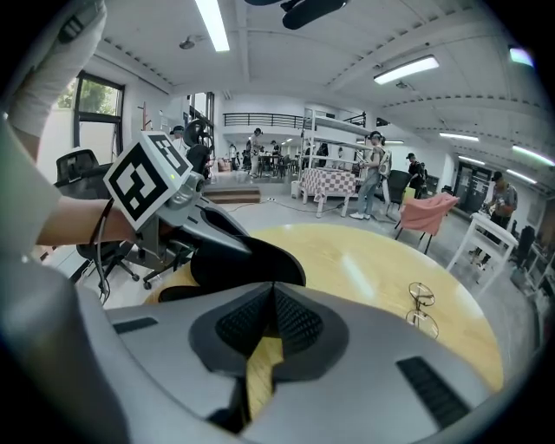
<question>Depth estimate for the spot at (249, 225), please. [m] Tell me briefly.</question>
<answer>Depth: 1.76 meters.</answer>
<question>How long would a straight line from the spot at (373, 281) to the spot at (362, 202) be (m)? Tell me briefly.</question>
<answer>Straight line: 2.41 meters.</answer>
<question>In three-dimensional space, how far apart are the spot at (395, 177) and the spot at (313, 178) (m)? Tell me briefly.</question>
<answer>Estimated: 1.44 meters.</answer>
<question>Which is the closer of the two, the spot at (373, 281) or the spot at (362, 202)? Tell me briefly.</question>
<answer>Closer: the spot at (373, 281)</answer>
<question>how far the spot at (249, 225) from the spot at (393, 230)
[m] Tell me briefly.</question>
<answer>My estimate is 2.32 meters.</answer>
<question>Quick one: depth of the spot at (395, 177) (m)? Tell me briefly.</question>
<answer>The spot at (395, 177) sits about 1.72 meters away.</answer>
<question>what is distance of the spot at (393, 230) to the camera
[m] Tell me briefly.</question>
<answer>Looks like 1.77 meters.</answer>
